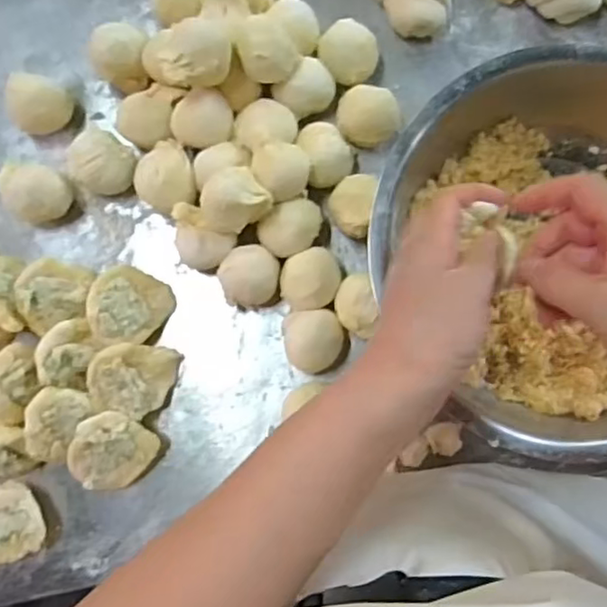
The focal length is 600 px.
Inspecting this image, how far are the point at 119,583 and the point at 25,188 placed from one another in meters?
0.31

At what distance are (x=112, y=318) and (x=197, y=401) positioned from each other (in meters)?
0.10

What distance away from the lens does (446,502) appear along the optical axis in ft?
1.12

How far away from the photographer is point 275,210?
17.62 inches

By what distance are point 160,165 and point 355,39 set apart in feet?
0.58

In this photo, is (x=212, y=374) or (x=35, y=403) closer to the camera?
(x=35, y=403)

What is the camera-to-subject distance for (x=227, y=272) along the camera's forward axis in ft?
1.49

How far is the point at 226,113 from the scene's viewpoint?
46.9cm

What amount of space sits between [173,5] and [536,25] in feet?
0.96

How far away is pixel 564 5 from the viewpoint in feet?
1.53

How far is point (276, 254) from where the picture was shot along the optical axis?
0.45m

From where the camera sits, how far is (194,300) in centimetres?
50.0

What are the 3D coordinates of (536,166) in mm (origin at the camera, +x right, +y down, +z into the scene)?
(190, -111, 465)

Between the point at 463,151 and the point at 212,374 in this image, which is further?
the point at 212,374

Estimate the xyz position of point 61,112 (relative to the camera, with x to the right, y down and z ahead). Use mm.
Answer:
(-180, -146, 490)

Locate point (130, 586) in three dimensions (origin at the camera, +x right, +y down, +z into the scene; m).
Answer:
(-0.069, 0.117, 0.257)

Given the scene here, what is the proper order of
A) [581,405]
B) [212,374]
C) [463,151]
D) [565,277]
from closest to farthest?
[565,277]
[581,405]
[463,151]
[212,374]

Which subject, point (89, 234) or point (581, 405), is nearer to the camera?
point (581, 405)

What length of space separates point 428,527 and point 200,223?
265 mm

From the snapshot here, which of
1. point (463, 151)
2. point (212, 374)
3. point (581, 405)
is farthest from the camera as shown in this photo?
point (212, 374)

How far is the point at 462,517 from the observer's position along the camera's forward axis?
0.33 metres

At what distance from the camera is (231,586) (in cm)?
26.0

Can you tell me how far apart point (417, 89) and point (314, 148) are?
0.11 metres
